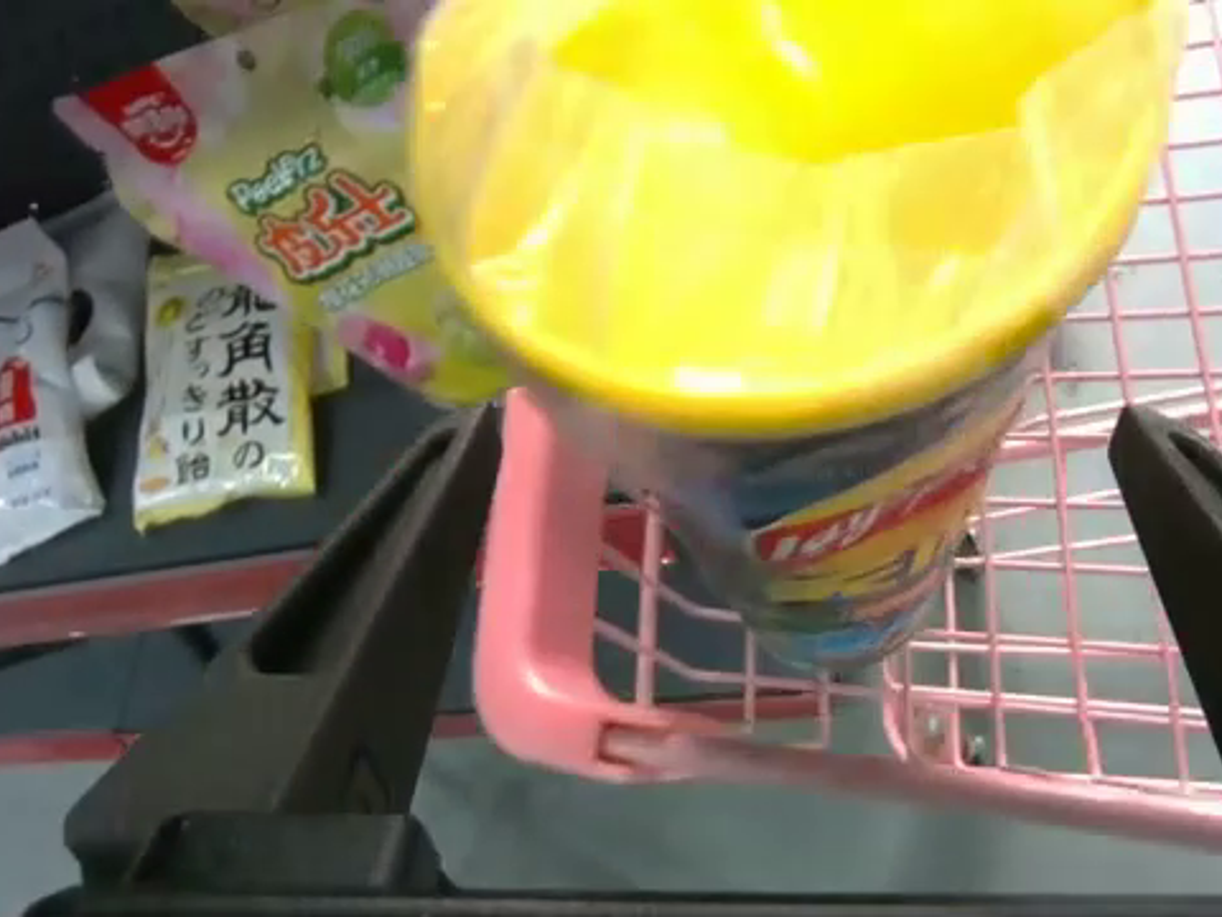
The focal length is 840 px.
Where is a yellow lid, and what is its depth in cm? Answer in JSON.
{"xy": [777, 202], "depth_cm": 7.0}
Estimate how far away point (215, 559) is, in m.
0.49
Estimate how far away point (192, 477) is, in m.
0.49
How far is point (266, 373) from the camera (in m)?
0.49
